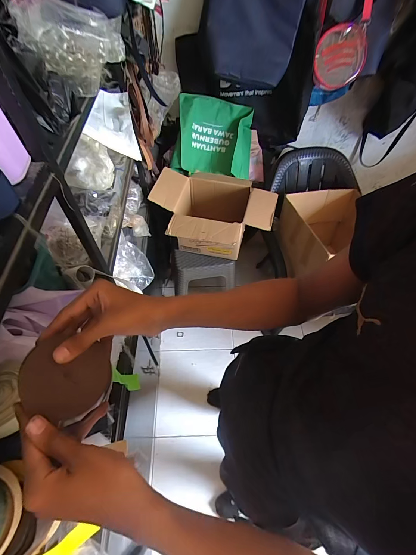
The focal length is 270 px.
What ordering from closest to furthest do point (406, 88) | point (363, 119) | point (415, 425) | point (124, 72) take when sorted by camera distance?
point (415, 425), point (124, 72), point (406, 88), point (363, 119)

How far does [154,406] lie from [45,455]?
1.147 metres

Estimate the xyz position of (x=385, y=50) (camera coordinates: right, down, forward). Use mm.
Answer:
(760, -968, 1138)

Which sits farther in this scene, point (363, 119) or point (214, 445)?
point (363, 119)

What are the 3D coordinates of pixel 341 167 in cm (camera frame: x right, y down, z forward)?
(68.2, -56.4, 136.5)

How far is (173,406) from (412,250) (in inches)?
49.82

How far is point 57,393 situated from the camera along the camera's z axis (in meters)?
0.265

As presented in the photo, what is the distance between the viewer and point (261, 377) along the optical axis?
43.3 cm

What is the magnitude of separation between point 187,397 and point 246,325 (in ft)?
3.586

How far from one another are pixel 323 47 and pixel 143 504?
1.488m

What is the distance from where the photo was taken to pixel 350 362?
0.949 ft

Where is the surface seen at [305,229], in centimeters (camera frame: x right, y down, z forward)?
(39.9, -19.9, 109.3)

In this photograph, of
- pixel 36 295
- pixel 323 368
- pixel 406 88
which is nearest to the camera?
pixel 323 368

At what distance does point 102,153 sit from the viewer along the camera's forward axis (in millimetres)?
571

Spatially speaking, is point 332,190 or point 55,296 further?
point 332,190

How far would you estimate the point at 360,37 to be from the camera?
1.067 meters

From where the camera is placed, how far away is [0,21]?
334mm

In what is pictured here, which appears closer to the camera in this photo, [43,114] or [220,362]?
[43,114]

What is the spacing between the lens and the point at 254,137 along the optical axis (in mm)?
1382

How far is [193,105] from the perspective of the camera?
1189mm

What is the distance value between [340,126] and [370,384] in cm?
169.5

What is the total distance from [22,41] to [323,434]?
2.089 ft

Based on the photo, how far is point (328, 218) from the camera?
135.6 cm
